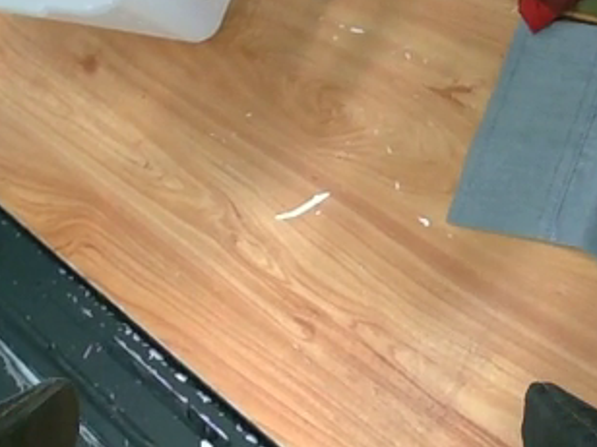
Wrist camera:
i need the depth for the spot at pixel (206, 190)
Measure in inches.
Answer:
17.9 in
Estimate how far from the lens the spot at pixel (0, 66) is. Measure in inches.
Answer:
22.7 in
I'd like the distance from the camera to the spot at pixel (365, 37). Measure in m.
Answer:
0.435 m
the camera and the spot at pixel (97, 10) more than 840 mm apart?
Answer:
No
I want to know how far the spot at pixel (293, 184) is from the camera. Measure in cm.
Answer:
42.7 cm
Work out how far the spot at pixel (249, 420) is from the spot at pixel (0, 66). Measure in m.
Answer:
0.343 m
